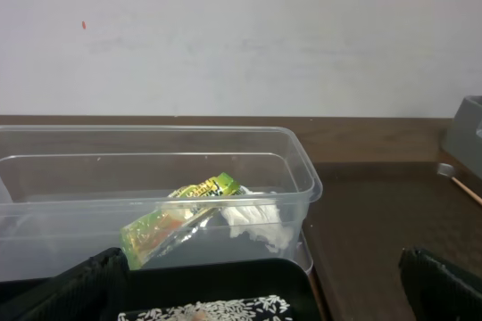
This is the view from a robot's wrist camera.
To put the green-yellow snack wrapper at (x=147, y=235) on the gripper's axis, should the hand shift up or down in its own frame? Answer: down
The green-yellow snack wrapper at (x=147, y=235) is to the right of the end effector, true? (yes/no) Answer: no
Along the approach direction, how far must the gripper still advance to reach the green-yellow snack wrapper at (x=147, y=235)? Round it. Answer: about 12 centimeters
